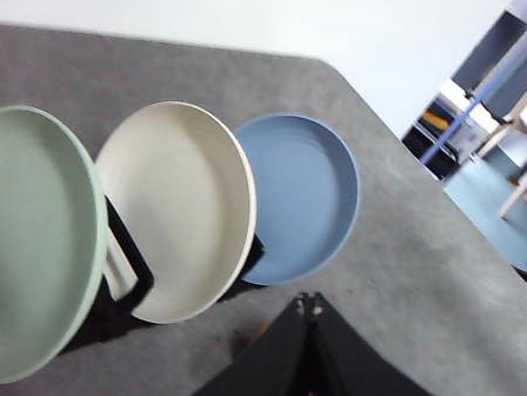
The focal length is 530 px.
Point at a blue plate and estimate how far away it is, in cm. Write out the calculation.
Location: (301, 160)
Edge pixels: (296, 116), (303, 276)
Span in the image = √((303 − 296)² + (276 − 116)²) = 160 px
Actual span ≈ 18.9 cm
Depth = focal length × actual span ÷ span in the image = 530 × 18.9 ÷ 160 = 62.6 cm
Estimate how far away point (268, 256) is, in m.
0.599
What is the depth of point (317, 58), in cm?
119.3
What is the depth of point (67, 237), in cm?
39.2
